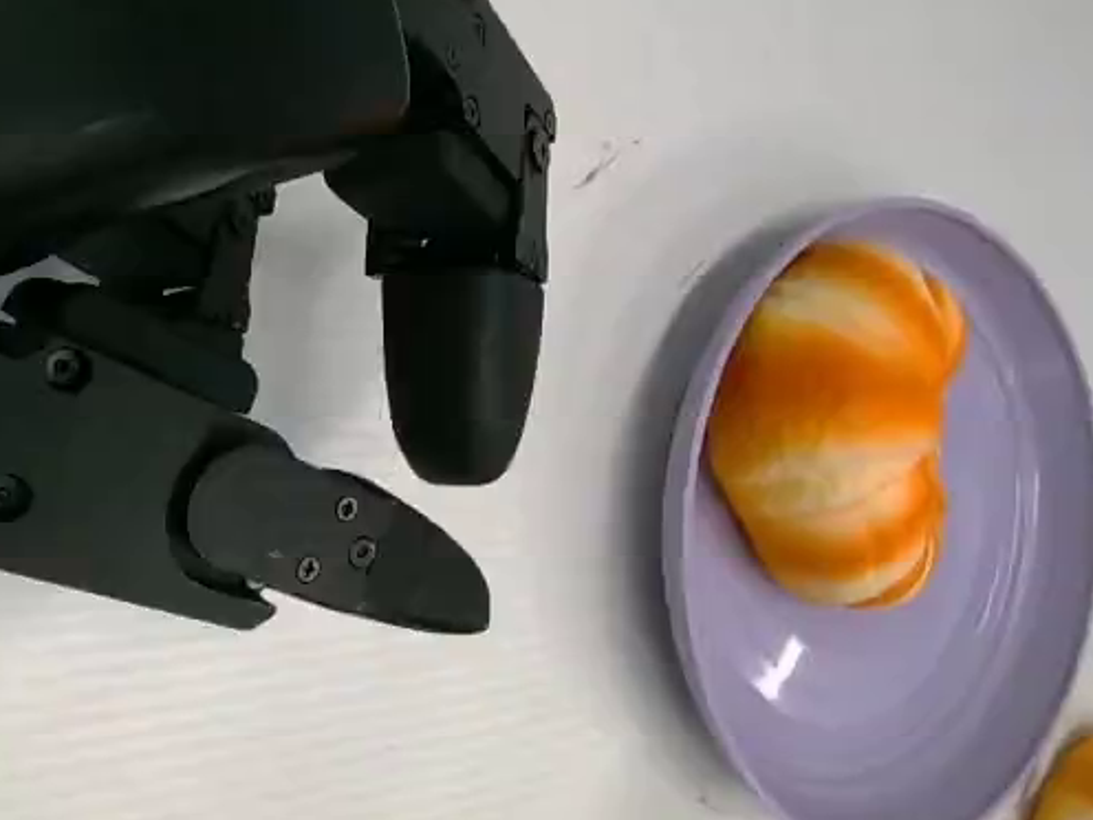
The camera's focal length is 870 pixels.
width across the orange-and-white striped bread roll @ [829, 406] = 5.7 centimetres
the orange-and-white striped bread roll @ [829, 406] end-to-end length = 10.1 centimetres
